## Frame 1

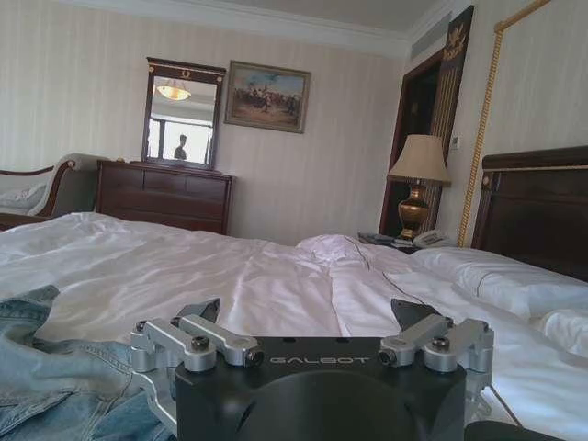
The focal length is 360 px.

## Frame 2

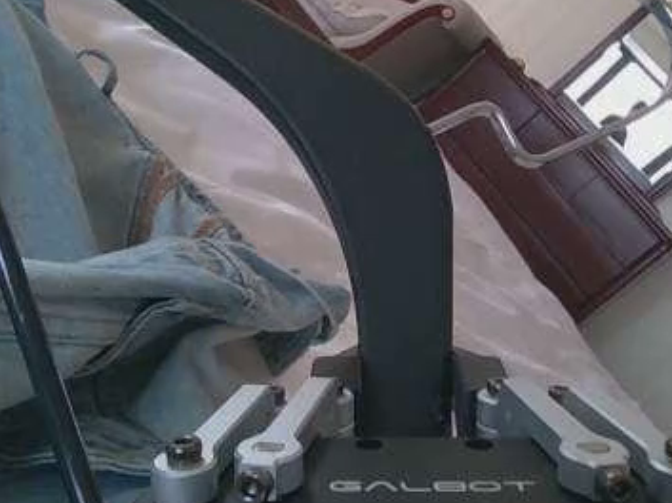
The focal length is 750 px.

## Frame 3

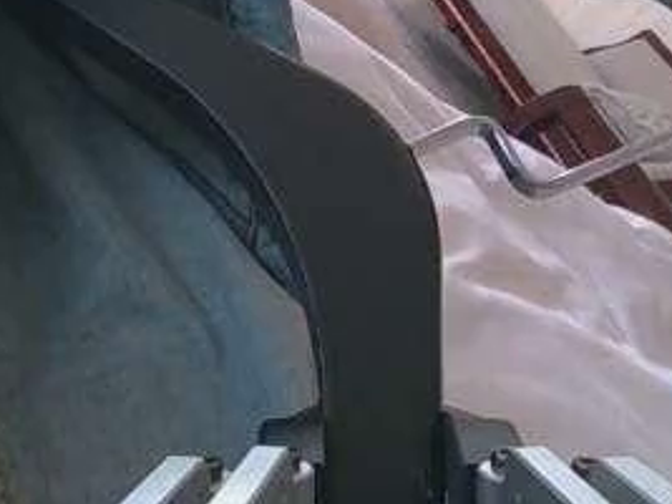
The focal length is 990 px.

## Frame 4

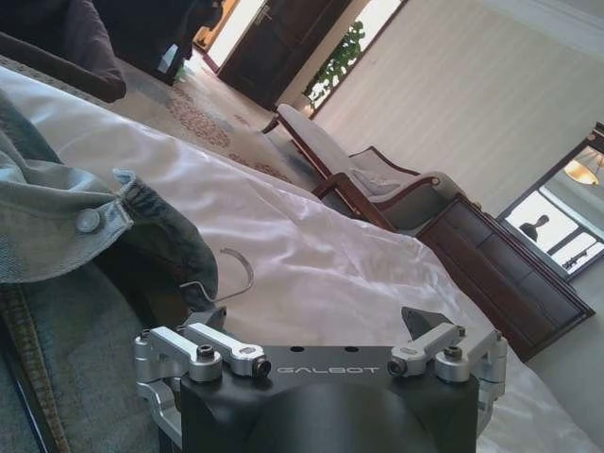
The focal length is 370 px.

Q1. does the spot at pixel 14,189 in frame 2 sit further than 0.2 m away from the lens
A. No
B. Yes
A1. B.

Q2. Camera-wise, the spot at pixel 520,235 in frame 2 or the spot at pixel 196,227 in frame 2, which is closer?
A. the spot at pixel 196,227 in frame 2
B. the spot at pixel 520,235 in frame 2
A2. A.

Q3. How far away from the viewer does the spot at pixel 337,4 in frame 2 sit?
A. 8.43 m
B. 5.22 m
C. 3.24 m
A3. C.

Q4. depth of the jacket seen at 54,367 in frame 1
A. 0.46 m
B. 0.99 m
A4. A.

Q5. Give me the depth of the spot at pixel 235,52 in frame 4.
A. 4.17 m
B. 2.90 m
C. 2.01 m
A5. A.

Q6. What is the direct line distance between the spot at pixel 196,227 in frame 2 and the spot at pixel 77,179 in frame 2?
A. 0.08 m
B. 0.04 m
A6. A.

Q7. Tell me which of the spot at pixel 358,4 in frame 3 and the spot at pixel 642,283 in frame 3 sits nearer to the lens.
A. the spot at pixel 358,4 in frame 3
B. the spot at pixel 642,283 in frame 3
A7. B.

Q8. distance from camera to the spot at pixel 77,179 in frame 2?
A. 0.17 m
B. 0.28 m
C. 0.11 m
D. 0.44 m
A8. D.

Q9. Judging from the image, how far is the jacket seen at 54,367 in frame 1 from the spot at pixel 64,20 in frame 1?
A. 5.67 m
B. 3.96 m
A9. B.

